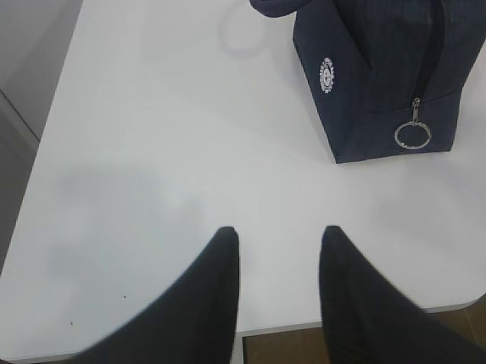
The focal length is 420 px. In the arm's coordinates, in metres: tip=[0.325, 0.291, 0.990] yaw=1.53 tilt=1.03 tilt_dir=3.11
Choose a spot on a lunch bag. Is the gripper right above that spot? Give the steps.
Lunch bag: at (398, 42)
Where the gripper would land: below the image
Gap right in the image ≈ 0.089 m
Gap up in the image ≈ 0.210 m
Image right, in the arm's axes = (cos(yaw), sin(yaw)) = (cos(1.53), sin(1.53)) = (0.041, 0.999)
Image up, in the arm's axes = (-sin(yaw), cos(yaw)) = (-0.999, 0.041)
Move = gap right × image right + gap up × image up = 0.089 × (0.041, 0.999) + 0.210 × (-0.999, 0.041) = (-0.206, 0.098) m
New position = tip + move = (0.325, 0.291) + (-0.206, 0.098) = (0.119, 0.389) m
Length of the move = √((-0.206)² + 0.098²) = 0.228 m
Lined up (within 0.02 m)? 0.228 ≥ 0.02, so no
